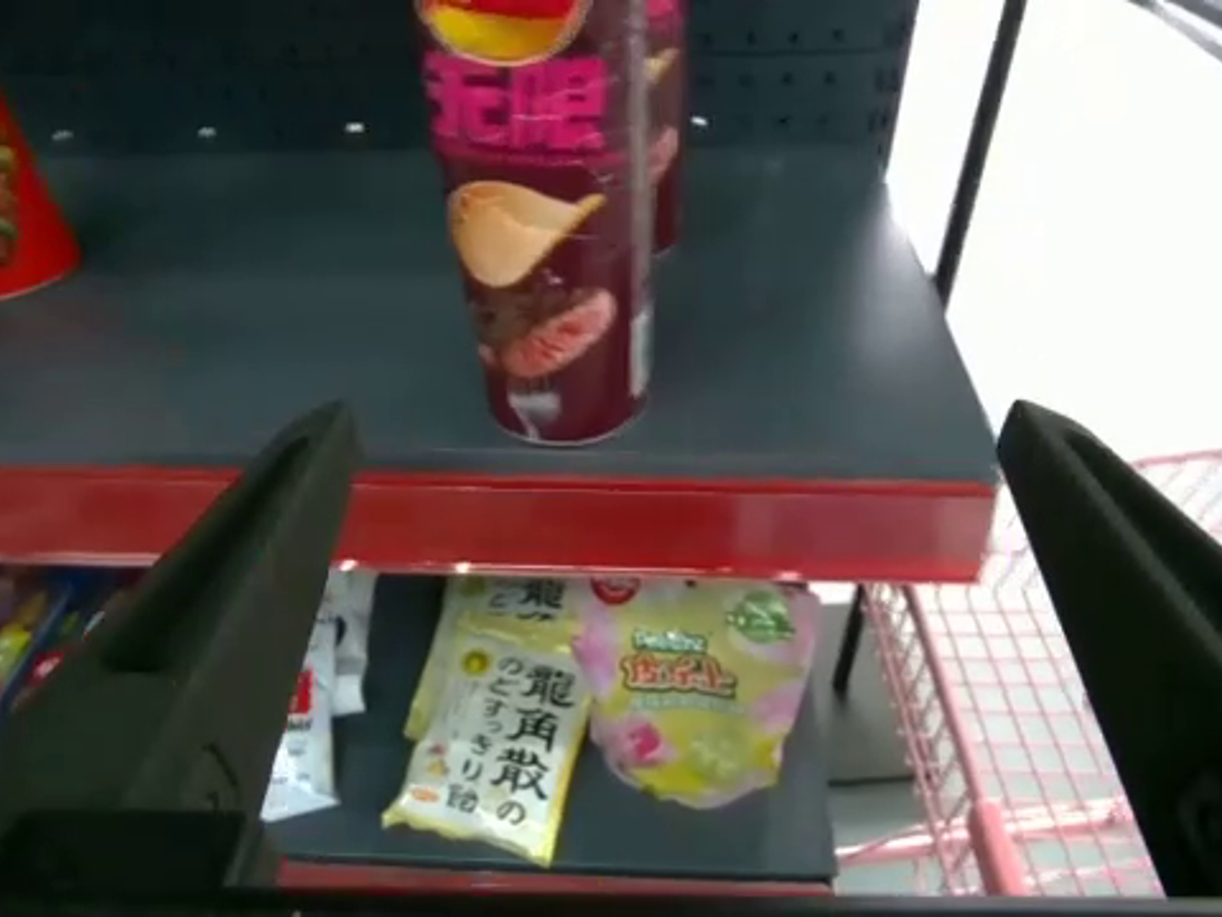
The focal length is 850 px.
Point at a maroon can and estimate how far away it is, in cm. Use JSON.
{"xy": [551, 230], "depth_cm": 25.6}
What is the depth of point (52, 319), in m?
0.409
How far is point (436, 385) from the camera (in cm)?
35.4
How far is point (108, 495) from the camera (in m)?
0.328
